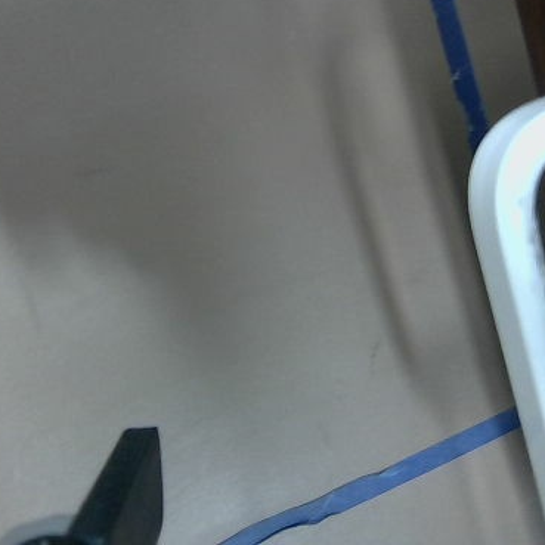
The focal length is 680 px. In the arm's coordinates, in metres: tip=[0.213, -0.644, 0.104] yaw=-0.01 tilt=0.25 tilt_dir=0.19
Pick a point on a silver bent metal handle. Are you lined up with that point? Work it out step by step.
Silver bent metal handle: pixel (513, 154)
Where the gripper would land: (276, 323)
Offset right in the image ~ 0.034 m
Offset up in the image ~ 0.065 m
Image right, in the arm's axes = (cos(yaw), sin(yaw)) = (cos(-0.01), sin(-0.01)) = (1.000, -0.010)
Image up, in the arm's axes = (-sin(yaw), cos(yaw)) = (0.010, 1.000)
Move = offset right * image right + offset up * image up = 0.034 * (1.000, -0.010) + 0.065 * (0.010, 1.000) = (0.035, 0.065) m
Target = tip + move = (0.213, -0.644) + (0.035, 0.065) = (0.248, -0.579) m
Length of the move = sqrt(0.035**2 + 0.065**2) = 0.074 m
Lined up (within 0.02 m)? 0.074 >= 0.02, so no
